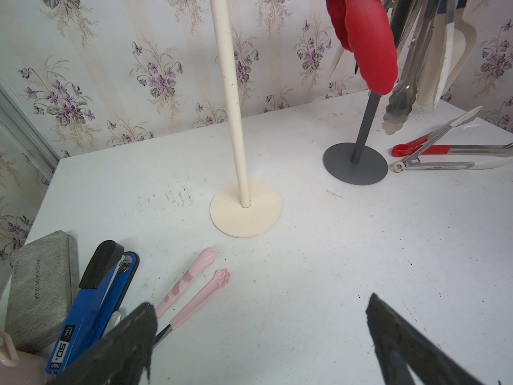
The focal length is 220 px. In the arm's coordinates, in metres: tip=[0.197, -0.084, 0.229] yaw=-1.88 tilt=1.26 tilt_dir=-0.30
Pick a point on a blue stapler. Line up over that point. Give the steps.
Blue stapler: at (97, 299)
Going straight down, the gripper lands at: (270, 380)
Offset right in the picture ≈ -0.223 m
Offset up in the picture ≈ 0.075 m
Picture right, in the arm's axes = (cos(yaw), sin(yaw)) = (cos(-1.88), sin(-1.88)) = (-0.304, -0.953)
Picture up, in the arm's axes = (-sin(yaw), cos(yaw)) = (0.953, -0.304)
Move = offset right · picture right + offset up · picture up = -0.223 · (-0.304, -0.953) + 0.075 · (0.953, -0.304) = (0.139, 0.190) m
Goal = tip + move = (0.197, -0.084) + (0.139, 0.190) = (0.336, 0.106) m
Length of the move = √(0.139² + 0.190²) = 0.235 m
Lined up already (within 0.02 m)? 0.235 ≥ 0.02, so no
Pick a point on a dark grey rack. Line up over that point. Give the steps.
Dark grey rack: at (353, 166)
Going straight down, the gripper lands at: (270, 380)
Offset right in the picture ≈ 0.197 m
Offset up in the picture ≈ 0.344 m
Picture right, in the arm's axes = (cos(yaw), sin(yaw)) = (cos(-1.88), sin(-1.88)) = (-0.304, -0.953)
Picture up, in the arm's axes = (-sin(yaw), cos(yaw)) = (0.953, -0.304)
Move = offset right · picture right + offset up · picture up = 0.197 · (-0.304, -0.953) + 0.344 · (0.953, -0.304) = (0.268, -0.292) m
Goal = tip + move = (0.197, -0.084) + (0.268, -0.292) = (0.465, -0.376) m
Length of the move = √(0.268² + (-0.292)²) = 0.396 m
Lined up already (within 0.02 m)? 0.396 ≥ 0.02, so no
